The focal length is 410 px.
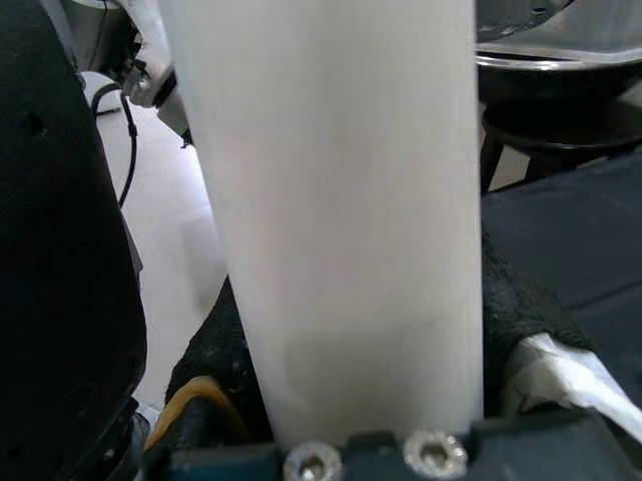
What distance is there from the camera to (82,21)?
0.252 meters

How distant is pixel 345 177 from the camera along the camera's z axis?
0.052 meters

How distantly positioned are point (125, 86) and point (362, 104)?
278 millimetres

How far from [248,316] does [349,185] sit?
0.023m

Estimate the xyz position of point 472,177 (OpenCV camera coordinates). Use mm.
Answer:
(22, -8, 58)

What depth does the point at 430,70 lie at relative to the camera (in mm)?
51

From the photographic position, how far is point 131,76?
271mm

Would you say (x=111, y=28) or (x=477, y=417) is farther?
(x=111, y=28)

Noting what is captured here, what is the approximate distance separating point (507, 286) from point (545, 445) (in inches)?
0.93

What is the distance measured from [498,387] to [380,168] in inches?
1.56

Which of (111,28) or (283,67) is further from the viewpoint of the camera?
(111,28)

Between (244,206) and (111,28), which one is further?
(111,28)

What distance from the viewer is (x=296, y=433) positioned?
6.0 cm

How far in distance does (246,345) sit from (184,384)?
1.1 cm

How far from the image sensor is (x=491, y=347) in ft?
0.203

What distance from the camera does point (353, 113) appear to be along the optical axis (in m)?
0.050

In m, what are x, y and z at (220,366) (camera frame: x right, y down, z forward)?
(-0.015, 0.020, 0.062)

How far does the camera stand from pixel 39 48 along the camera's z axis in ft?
0.510

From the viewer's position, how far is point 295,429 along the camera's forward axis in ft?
0.197

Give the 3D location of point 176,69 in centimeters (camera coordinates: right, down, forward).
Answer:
(-2.1, -2.5, 6.0)

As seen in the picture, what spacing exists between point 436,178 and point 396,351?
24mm
